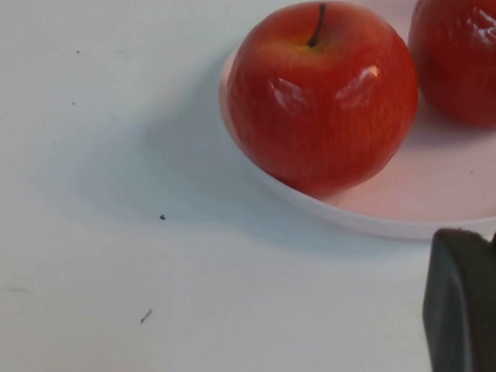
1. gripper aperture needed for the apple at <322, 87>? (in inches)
It's about 3.1 inches across.
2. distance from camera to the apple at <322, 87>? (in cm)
It's 23.7 centimetres away.
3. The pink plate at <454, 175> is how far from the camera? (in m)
The depth is 0.291 metres.
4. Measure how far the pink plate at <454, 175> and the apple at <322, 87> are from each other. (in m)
Around 0.094 metres.
